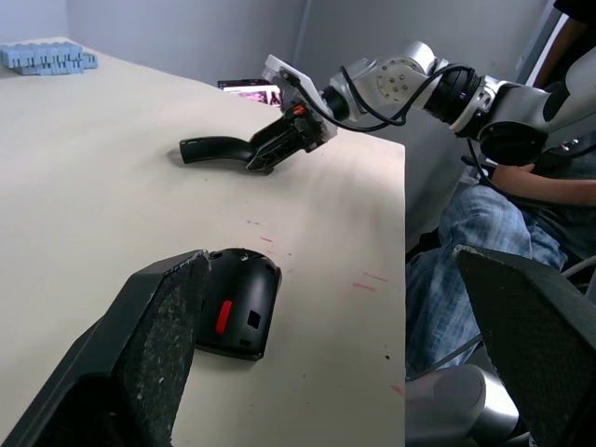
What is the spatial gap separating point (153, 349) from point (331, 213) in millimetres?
352

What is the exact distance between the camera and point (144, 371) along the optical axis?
0.064 meters

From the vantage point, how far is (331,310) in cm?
28.2

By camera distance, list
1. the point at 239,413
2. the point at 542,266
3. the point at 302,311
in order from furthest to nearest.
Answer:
the point at 302,311
the point at 239,413
the point at 542,266

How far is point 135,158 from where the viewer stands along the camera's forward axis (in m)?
0.426

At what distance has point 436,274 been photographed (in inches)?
33.66

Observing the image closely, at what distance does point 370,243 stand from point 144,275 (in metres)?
0.318

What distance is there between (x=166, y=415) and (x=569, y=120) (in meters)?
0.428

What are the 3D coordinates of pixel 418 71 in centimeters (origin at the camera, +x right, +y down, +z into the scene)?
(13.3, -17.1, 40.4)

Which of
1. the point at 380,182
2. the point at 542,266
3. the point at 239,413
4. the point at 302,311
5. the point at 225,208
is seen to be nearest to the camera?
the point at 542,266

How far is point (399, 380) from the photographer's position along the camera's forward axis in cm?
23.8

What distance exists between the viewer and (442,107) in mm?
421

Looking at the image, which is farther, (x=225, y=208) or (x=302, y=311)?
(x=225, y=208)

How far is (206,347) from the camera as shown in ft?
0.740

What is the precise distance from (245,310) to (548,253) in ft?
3.207

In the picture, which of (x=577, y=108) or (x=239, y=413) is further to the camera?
(x=577, y=108)

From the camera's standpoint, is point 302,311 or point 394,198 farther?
point 394,198

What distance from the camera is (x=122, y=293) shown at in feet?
0.229

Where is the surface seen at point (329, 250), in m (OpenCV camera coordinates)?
(0.029, 0.025, 0.350)

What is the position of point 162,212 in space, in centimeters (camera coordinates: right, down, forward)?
(-12.9, -1.1, 34.5)

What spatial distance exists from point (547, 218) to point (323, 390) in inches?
39.36

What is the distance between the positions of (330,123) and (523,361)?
0.403 m

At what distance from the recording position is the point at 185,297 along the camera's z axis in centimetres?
8.4
